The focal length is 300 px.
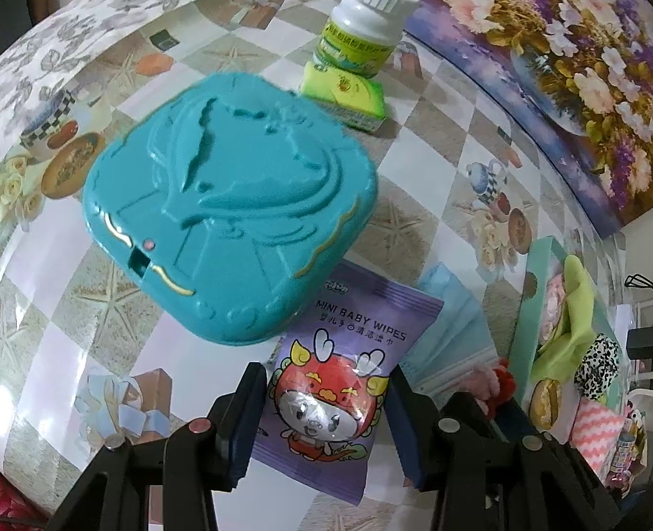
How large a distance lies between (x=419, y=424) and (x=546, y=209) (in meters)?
0.340

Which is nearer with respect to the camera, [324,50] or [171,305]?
[171,305]

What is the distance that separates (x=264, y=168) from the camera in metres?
0.077

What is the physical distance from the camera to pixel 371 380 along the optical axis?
0.104m

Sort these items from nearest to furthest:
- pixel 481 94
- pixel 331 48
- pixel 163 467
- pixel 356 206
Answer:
pixel 163 467 → pixel 356 206 → pixel 331 48 → pixel 481 94

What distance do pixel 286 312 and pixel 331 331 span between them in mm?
45

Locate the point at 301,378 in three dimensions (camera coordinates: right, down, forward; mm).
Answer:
(-10, 44, 108)

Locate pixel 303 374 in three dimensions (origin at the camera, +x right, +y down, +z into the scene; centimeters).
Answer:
(-0.9, 4.2, 10.9)

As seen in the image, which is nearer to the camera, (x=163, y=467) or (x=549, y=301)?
(x=163, y=467)

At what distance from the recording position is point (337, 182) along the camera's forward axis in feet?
0.280

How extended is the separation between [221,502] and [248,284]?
134 mm

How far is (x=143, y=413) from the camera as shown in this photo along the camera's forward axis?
117 millimetres

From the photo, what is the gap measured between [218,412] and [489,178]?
29.3 centimetres

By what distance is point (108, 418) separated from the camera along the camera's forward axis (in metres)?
0.108

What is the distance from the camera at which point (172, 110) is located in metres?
0.074

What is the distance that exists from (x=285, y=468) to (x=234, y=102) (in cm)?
14.0

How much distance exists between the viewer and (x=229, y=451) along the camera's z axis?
65 mm

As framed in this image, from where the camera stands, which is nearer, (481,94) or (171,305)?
(171,305)

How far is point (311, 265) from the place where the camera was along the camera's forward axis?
77mm

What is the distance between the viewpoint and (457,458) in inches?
2.29

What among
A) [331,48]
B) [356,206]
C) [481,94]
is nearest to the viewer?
[356,206]

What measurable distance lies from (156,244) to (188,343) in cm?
9.0

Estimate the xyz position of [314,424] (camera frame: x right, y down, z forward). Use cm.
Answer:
(-0.5, 6.2, 10.2)
